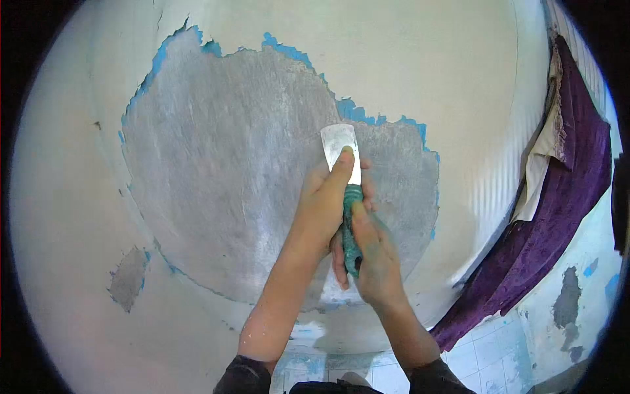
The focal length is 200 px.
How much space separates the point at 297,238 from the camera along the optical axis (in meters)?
0.206

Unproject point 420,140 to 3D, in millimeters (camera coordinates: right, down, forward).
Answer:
(134, -86, 234)

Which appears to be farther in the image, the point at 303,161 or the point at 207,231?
the point at 207,231

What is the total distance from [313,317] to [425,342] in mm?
426

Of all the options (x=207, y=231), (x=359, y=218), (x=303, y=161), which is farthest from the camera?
(x=207, y=231)

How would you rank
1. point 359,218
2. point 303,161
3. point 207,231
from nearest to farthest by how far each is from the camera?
point 359,218
point 303,161
point 207,231

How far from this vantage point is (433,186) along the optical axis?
278 mm

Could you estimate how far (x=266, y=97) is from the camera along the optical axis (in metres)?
0.210

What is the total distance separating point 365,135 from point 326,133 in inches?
1.91

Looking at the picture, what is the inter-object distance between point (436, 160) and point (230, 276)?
0.527 m

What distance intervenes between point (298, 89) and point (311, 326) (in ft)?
2.564

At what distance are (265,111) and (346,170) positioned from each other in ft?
0.398

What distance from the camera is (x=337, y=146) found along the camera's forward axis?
9.02 inches

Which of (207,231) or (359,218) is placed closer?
(359,218)

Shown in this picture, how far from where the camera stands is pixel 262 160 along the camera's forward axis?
0.264 m

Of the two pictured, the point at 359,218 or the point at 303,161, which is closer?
the point at 359,218

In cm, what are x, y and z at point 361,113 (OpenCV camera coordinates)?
(5.0, -10.8, 22.1)

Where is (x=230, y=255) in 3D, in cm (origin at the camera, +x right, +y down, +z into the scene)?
(-19.8, 11.3, 40.7)

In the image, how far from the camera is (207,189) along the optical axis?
11.68 inches

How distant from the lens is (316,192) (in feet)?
0.665

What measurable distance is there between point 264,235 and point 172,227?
0.756 feet

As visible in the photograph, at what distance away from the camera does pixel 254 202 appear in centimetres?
31.2

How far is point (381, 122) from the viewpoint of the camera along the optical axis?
0.226m
